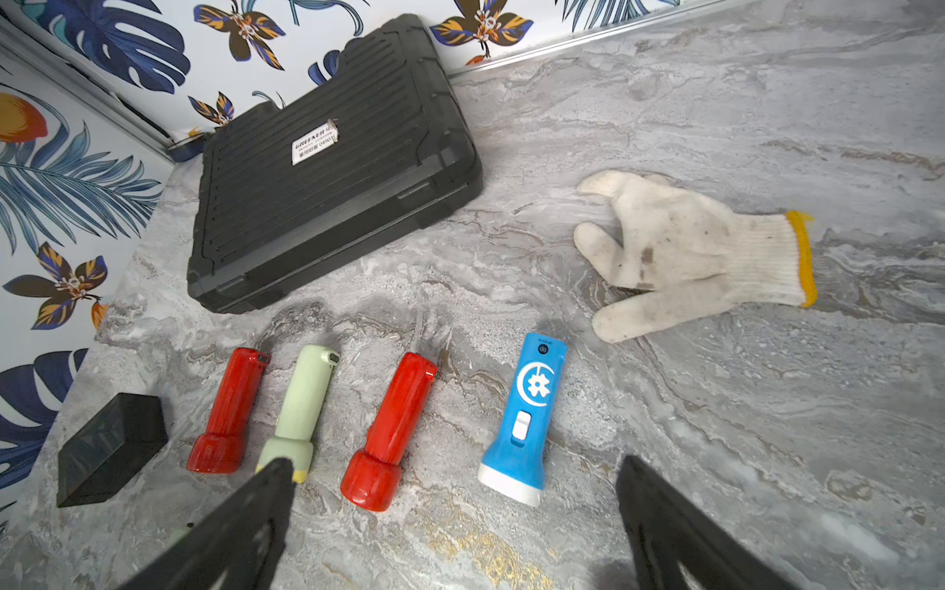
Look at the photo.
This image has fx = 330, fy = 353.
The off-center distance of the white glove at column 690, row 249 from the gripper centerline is 187mm to the right.
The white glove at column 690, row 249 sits 269mm from the camera.
